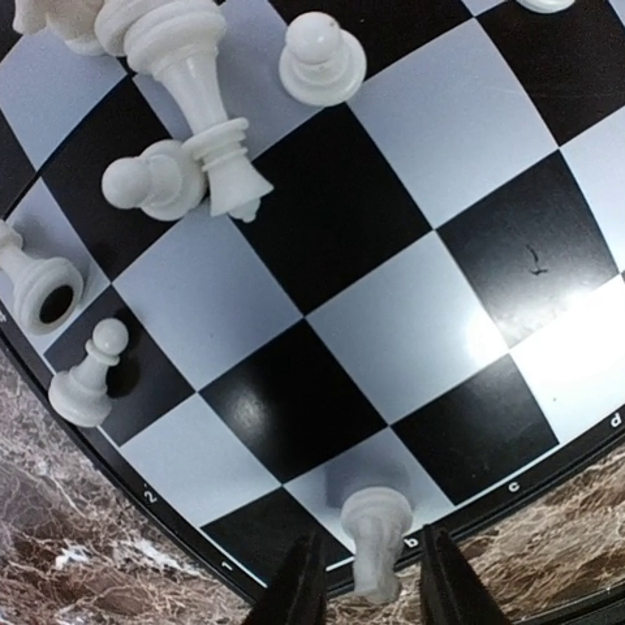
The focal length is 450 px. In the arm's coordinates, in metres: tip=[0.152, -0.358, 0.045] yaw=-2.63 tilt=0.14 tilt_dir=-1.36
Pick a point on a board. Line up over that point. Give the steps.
Board: pixel (485, 270)
Spot straight below the gripper: (373, 551)
Gap right in the picture ≈ 0.024 m
Gap up in the picture ≈ 0.061 m
Picture right, in the arm's axes = (cos(yaw), sin(yaw)) = (cos(-2.63), sin(-2.63)) = (-0.872, -0.490)
Picture up, in the arm's axes = (-sin(yaw), cos(yaw)) = (0.490, -0.872)
Move = gap right × picture right + gap up × picture up = 0.024 × (-0.872, -0.490) + 0.061 × (0.490, -0.872) = (0.009, -0.065) m
Target = tip + move = (0.152, -0.358) + (0.009, -0.065) = (0.161, -0.423) m
Length of the move = √(0.009² + (-0.065)²) = 0.066 m
Lined up before moving (within 0.02 m)? 0.066 ≥ 0.02, so no
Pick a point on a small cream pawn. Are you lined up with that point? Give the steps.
Small cream pawn: pixel (172, 185)
Spot straight below the gripper: (373, 551)
Gap right in the picture ≈ -0.035 m
Gap up in the picture ≈ 0.080 m
Picture right, in the arm's axes = (cos(yaw), sin(yaw)) = (cos(-2.63), sin(-2.63)) = (-0.872, -0.490)
Picture up, in the arm's axes = (-sin(yaw), cos(yaw)) = (0.490, -0.872)
Move = gap right × picture right + gap up × picture up = -0.035 × (-0.872, -0.490) + 0.080 × (0.490, -0.872) = (0.070, -0.053) m
Target = tip + move = (0.152, -0.358) + (0.070, -0.053) = (0.222, -0.411) m
Length of the move = √(0.070² + (-0.053)²) = 0.088 m
Lined up (within 0.02 m)? 0.088 ≥ 0.02, so no
